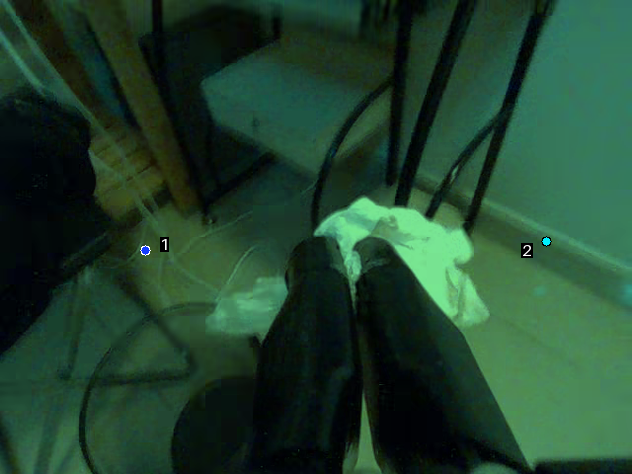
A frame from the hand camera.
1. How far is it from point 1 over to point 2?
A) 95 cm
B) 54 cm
A
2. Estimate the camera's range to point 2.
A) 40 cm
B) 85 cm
B
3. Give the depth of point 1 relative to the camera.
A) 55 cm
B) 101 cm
B
